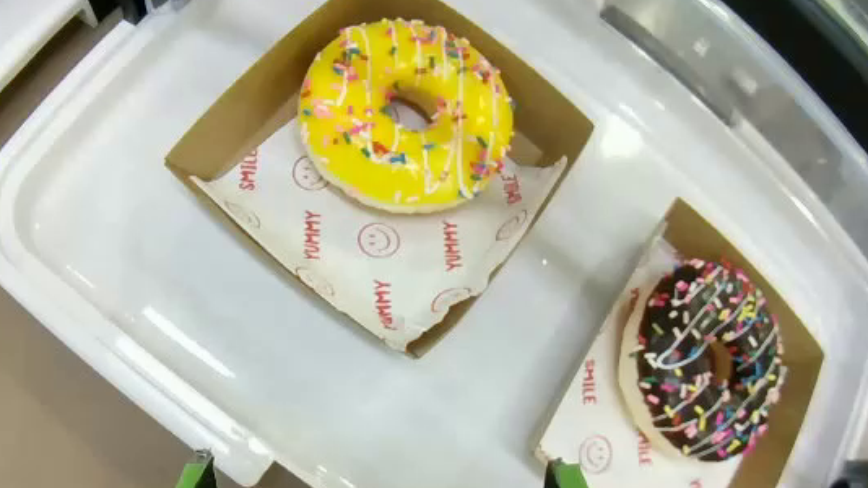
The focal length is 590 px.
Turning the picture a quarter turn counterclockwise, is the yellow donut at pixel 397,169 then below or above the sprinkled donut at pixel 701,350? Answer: Below.
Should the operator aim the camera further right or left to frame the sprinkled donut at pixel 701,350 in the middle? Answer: Right.
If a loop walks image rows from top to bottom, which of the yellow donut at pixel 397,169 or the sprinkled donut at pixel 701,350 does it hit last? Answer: The sprinkled donut.
